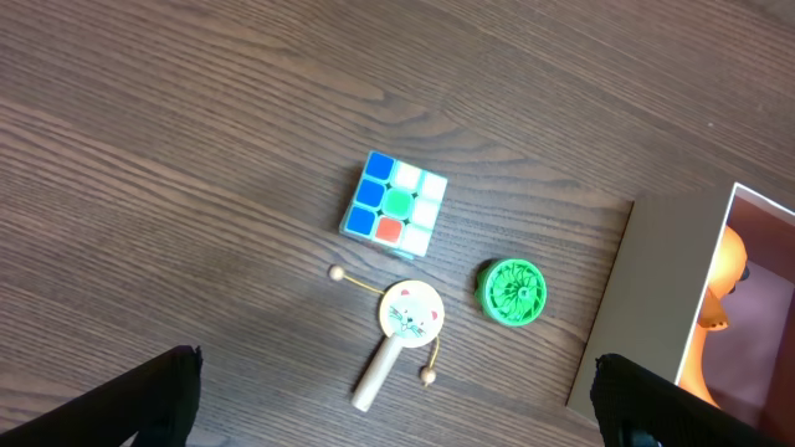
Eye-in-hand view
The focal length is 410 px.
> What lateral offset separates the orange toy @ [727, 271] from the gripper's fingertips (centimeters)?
Right 24.6 centimeters.
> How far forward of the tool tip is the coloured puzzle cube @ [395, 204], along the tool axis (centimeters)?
~17.1 centimeters.
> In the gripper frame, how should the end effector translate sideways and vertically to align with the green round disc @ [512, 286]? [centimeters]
Right 8.7 centimeters; down 10.6 centimeters.
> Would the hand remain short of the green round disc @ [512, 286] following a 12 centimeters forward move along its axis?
Yep.
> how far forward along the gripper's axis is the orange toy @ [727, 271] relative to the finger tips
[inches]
~7.2 inches.
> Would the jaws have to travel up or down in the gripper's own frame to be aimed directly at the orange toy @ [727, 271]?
Down.
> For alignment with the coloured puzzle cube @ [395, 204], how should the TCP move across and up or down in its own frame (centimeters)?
Left 0.2 centimeters; down 3.2 centimeters.
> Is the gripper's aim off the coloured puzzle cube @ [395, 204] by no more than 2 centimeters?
Nope.
